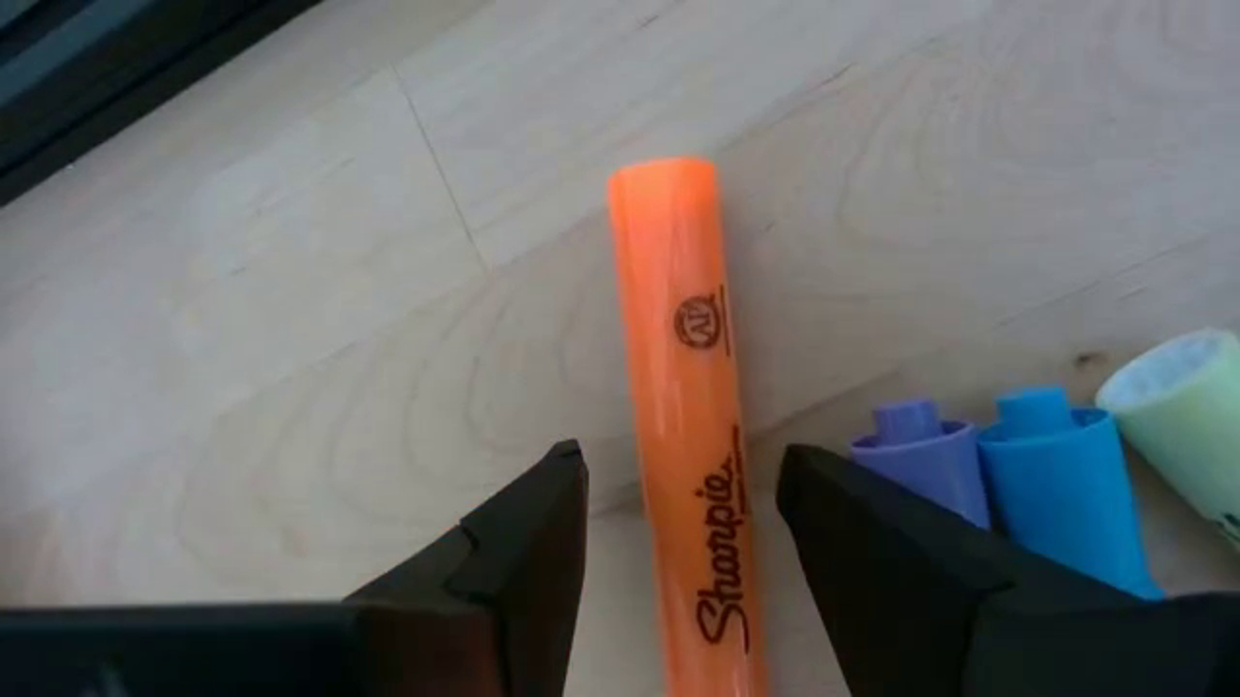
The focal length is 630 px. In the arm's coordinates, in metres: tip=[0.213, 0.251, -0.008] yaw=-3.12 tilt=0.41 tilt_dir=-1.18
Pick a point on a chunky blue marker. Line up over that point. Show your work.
Chunky blue marker: at (1053, 452)
Going straight down, the gripper lands at: (683, 464)
Error right in the picture ~ 0.051 m
Error up in the picture ~ 0.005 m
Picture right, in the arm's axes = (cos(yaw), sin(yaw)) = (cos(-3.12), sin(-3.12)) = (-1.000, -0.022)
Picture up, in the arm's axes = (-sin(yaw), cos(yaw)) = (0.022, -1.000)
Move = error right * picture right + error up * picture up = 0.051 * (-1.000, -0.022) + 0.005 * (0.022, -1.000) = (-0.051, -0.006) m
Goal = tip + move = (0.213, 0.251) + (-0.051, -0.006) = (0.162, 0.245) m
Length of the move = sqrt((-0.051)**2 + (-0.006)**2) = 0.051 m
Lined up to begin with (within 0.02 m)? 0.051 >= 0.02, so no
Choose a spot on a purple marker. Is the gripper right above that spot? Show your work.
Purple marker: at (919, 452)
Going straight down, the gripper lands at: (683, 464)
Error right in the picture ~ 0.034 m
Error up in the picture ~ 0.004 m
Picture right, in the arm's axes = (cos(yaw), sin(yaw)) = (cos(-3.12), sin(-3.12)) = (-1.000, -0.022)
Picture up, in the arm's axes = (-sin(yaw), cos(yaw)) = (0.022, -1.000)
Move = error right * picture right + error up * picture up = 0.034 * (-1.000, -0.022) + 0.004 * (0.022, -1.000) = (-0.034, -0.005) m
Goal = tip + move = (0.213, 0.251) + (-0.034, -0.005) = (0.179, 0.246) m
Length of the move = sqrt((-0.034)**2 + (-0.005)**2) = 0.034 m
Lined up (within 0.02 m)? 0.034 >= 0.02, so no
